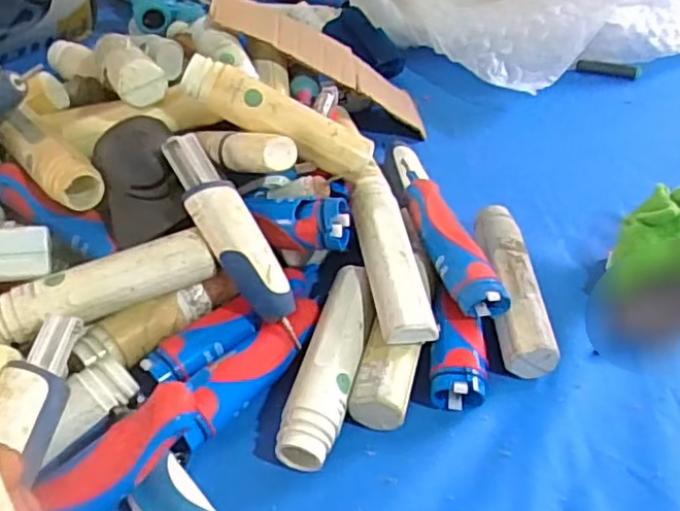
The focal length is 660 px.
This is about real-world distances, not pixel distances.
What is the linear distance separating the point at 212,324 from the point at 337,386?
99mm

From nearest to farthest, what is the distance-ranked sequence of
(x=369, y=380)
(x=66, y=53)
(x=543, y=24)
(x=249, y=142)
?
(x=369, y=380) < (x=249, y=142) < (x=66, y=53) < (x=543, y=24)

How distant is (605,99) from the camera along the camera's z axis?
68.2cm

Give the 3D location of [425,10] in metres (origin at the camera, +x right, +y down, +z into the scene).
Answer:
(0.090, -0.260, 0.705)

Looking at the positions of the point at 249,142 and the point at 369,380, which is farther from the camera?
the point at 249,142

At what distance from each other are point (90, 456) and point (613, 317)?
1.152 ft

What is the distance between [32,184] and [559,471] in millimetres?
387

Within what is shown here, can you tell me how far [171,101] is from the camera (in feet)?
1.58

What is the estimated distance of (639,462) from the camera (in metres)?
0.39

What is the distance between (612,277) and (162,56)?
40.1 cm

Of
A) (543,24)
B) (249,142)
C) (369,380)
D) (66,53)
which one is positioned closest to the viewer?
(369,380)

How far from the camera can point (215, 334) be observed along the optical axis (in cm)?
42.4

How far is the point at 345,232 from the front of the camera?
0.44 m

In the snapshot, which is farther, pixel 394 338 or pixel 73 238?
pixel 73 238

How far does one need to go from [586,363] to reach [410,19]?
426 millimetres

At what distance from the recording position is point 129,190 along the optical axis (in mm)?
441

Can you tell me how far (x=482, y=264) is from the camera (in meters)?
0.44

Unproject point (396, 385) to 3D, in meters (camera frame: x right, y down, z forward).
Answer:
(0.033, 0.077, 0.394)

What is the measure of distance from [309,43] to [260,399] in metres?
0.32

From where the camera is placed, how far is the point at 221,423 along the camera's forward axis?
389mm

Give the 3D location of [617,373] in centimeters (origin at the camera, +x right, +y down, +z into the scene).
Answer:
(18.1, 7.7, 43.3)

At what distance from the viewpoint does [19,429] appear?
334 millimetres

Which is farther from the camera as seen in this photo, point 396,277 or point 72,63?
point 72,63
